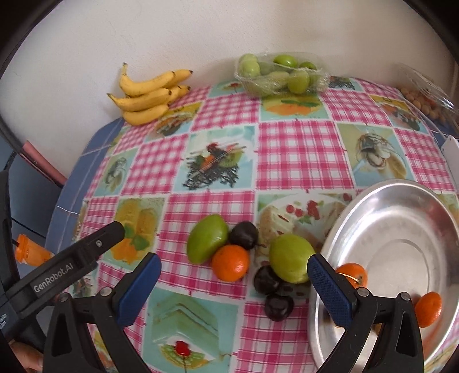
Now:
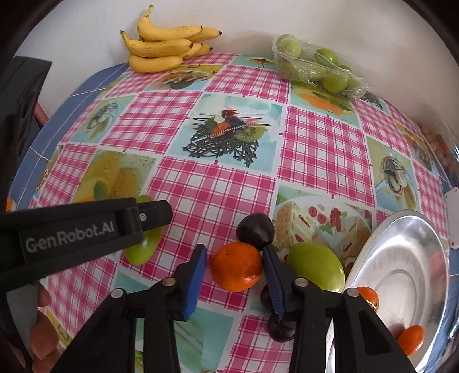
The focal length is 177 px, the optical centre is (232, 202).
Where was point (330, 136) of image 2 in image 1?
[300, 137]
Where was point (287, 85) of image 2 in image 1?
[257, 103]
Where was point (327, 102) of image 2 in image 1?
[295, 105]
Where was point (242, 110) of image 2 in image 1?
[222, 141]
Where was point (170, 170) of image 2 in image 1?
[177, 204]
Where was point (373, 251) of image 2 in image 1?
[354, 229]
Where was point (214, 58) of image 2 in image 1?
[194, 95]
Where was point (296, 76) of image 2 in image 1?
[262, 92]
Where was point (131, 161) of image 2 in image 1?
[147, 203]
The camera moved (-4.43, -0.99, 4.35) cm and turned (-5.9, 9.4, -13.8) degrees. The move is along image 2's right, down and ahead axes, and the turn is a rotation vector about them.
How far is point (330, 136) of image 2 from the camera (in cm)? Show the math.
Match in image 1: (300, 137)
Lens distortion: too large to triangulate
Estimated depth ≈ 19.2 cm
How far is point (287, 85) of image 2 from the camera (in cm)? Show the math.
Match in image 1: (257, 103)
Lens distortion: too large to triangulate
Estimated depth ≈ 23.7 cm
